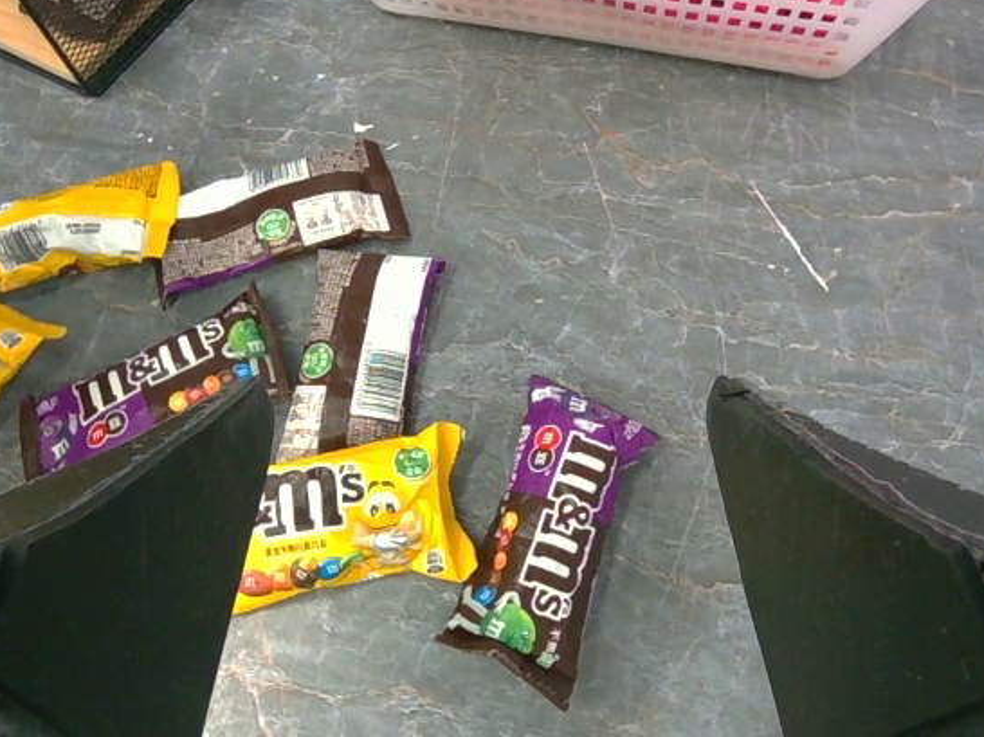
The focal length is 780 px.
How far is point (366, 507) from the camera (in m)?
0.309
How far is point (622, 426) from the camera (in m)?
0.322
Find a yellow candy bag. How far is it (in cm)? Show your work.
Location: (357, 516)
Edges: (337, 451), (356, 581)
Span in pixels = sqrt((356 - 337)**2 + (581 - 451)**2) = 131 px
Real span ~ 5.2 cm
Depth = focal length * real span / span in pixels = 780 * 5.2 / 131 = 31.0 cm
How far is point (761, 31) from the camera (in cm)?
38.6
